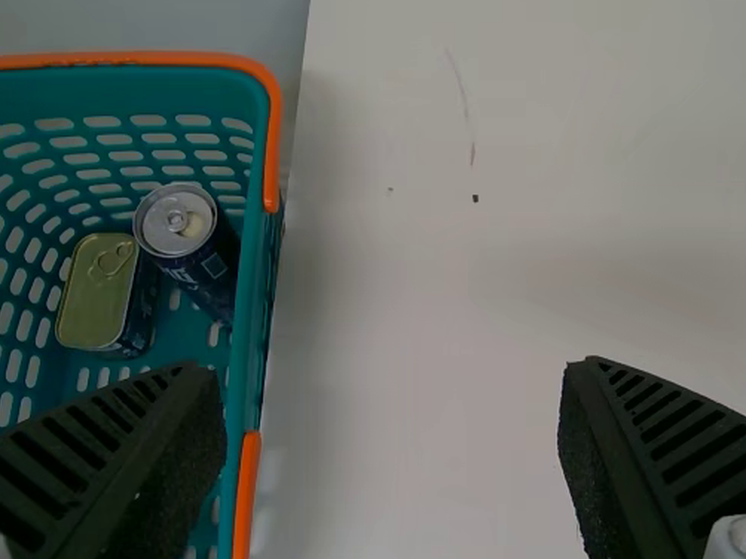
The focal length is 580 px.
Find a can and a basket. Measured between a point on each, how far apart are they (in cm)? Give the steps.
Can: pixel (182, 228), depth ≈ 37.0 cm
Basket: pixel (66, 137), depth ≈ 42.8 cm
Difference in the image plane ≈ 13.7 cm
Depth difference = 42.8 − 37.0 = 5.8 cm
Distance = √(difference in the image plane² + depth difference²) = √(13.7² + 5.8²) = 14.9 cm
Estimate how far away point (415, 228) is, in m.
0.385
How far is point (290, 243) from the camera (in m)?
0.381
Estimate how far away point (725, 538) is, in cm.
6.7
